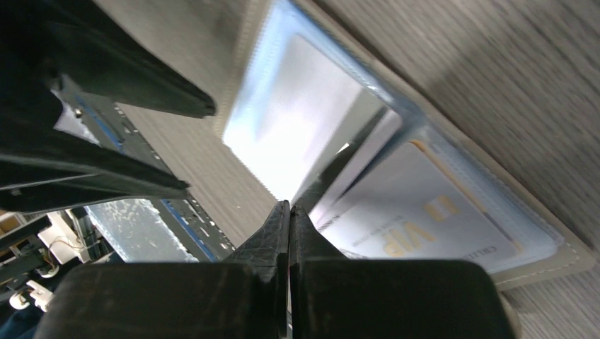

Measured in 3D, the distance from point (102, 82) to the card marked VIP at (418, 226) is 161 millimeters.
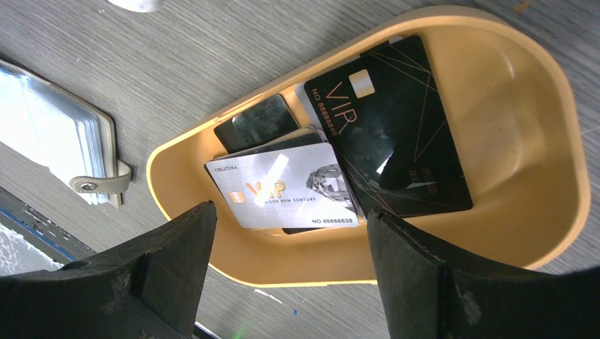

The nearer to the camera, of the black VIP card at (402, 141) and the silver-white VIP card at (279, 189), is the black VIP card.
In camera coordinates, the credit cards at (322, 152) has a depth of 151 millimeters.
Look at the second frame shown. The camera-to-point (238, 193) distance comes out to 188 millimeters.
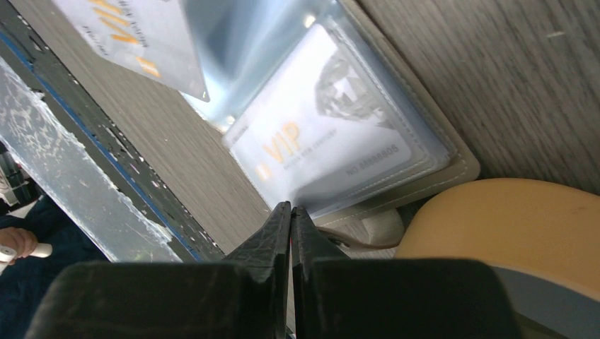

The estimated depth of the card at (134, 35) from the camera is 104 millimeters.
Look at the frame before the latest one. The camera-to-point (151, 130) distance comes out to 212 millimeters.
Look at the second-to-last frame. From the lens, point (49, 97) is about 220 millimeters away.
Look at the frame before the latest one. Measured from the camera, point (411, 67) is 122 millimeters away.
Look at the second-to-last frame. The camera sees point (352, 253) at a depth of 167 millimeters.
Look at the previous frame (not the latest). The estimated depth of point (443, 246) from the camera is 92 millimeters.
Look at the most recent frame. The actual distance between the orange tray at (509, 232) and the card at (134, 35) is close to 129 millimeters.
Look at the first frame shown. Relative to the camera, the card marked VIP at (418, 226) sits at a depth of 125 millimeters.
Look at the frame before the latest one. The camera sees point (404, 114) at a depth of 133 millimeters.
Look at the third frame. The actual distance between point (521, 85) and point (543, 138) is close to 18 millimeters.
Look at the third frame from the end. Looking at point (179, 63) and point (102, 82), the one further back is point (179, 63).
